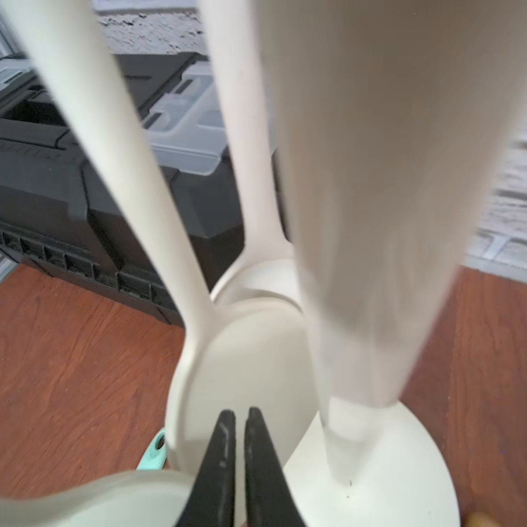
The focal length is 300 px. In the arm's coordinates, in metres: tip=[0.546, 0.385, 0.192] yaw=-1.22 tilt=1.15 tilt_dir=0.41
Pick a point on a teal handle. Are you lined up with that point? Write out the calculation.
Teal handle: pixel (153, 460)
Spot straight below the gripper: (243, 427)
Error right in the picture ≈ -0.095 m
Error up in the picture ≈ 0.013 m, after correcting for the viewing angle (in raw pixels, the point is below the landing spot)
Picture right, in the arm's axes = (cos(yaw), sin(yaw)) = (cos(-1.22), sin(-1.22)) = (0.344, -0.939)
Picture up, in the arm's axes = (-sin(yaw), cos(yaw)) = (0.939, 0.344)
Move = error right × picture right + error up × picture up = -0.095 × (0.344, -0.939) + 0.013 × (0.939, 0.344) = (-0.020, 0.094) m
Target = tip + move = (0.546, 0.385) + (-0.020, 0.094) = (0.526, 0.479) m
Length of the move = √((-0.020)² + 0.094²) = 0.096 m
Lined up (within 0.02 m)? 0.096 ≥ 0.02, so no
